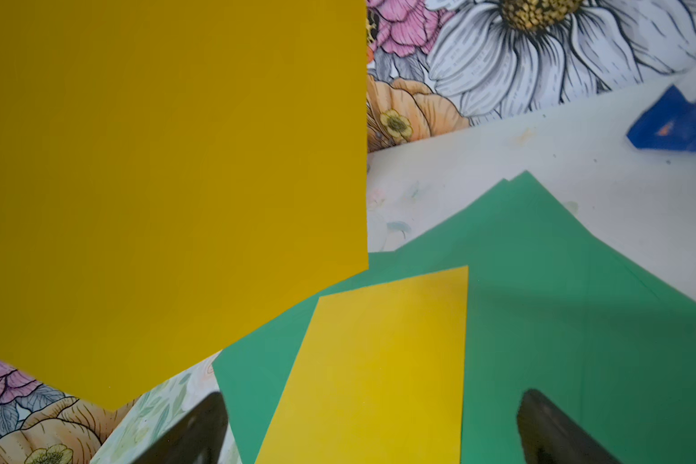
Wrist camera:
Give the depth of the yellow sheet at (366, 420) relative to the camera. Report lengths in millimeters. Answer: approx. 255 mm
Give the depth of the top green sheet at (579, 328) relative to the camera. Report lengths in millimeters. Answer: approx. 204 mm
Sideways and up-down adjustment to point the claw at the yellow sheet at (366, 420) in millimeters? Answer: left: 6 mm, then down: 159 mm
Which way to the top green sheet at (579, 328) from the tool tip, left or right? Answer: right
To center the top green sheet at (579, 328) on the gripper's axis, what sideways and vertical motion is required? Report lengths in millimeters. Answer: right: 139 mm, then down: 58 mm
